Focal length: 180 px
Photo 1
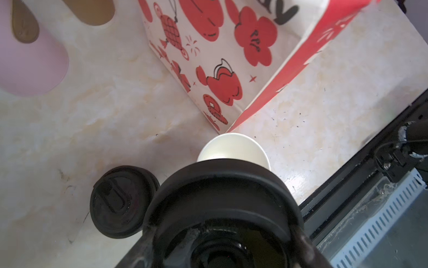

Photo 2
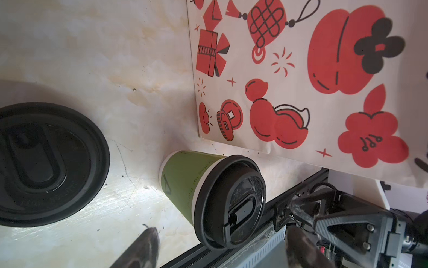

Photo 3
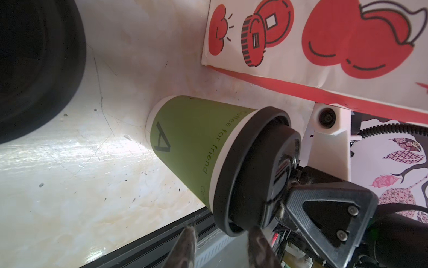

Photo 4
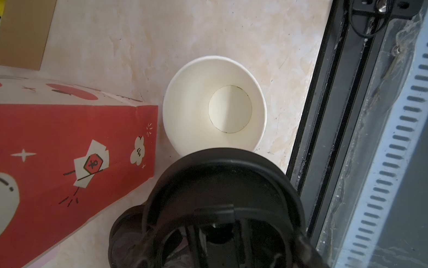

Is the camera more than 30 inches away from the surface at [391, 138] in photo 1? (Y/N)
N
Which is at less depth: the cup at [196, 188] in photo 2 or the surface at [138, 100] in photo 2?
The cup at [196, 188] in photo 2
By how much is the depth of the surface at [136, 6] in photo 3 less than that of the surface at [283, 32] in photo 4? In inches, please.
3.5 inches
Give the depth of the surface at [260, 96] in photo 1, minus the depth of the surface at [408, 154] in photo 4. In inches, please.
-1.4 inches
